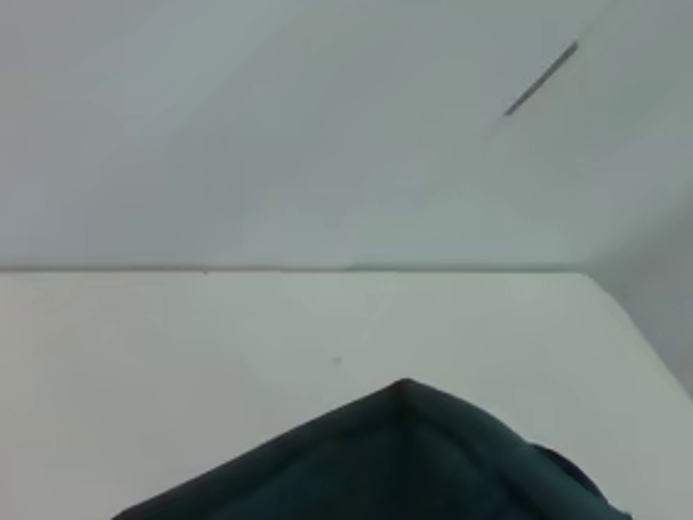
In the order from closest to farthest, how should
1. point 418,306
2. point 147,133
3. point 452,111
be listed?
point 147,133 < point 452,111 < point 418,306

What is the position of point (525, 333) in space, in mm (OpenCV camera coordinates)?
(95, 39, 781)

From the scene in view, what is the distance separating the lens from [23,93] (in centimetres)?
42.7

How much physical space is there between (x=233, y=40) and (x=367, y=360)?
21.7 cm

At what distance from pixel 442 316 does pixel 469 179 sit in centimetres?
8.6

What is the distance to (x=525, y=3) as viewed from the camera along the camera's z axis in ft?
1.791

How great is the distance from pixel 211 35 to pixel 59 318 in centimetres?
12.1

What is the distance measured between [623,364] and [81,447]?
443 mm

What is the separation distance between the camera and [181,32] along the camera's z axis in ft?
1.457

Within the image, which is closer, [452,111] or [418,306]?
[452,111]

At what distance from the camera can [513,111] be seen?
626 millimetres

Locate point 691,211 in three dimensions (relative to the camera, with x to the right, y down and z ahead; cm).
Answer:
(21.2, -3.0, 90.5)

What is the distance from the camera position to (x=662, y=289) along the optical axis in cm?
103.6

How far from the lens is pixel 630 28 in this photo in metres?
0.618

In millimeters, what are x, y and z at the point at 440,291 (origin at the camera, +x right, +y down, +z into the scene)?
(47, 16, 740)

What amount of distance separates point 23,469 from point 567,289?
0.470 m

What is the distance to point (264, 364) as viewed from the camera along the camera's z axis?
1.915 ft

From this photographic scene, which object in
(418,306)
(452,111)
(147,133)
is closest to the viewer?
(147,133)

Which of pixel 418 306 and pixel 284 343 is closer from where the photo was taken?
pixel 284 343

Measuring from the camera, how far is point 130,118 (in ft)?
1.540

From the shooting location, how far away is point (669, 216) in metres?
0.893

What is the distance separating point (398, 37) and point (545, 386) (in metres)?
0.287

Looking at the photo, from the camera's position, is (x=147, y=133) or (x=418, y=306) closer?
(x=147, y=133)
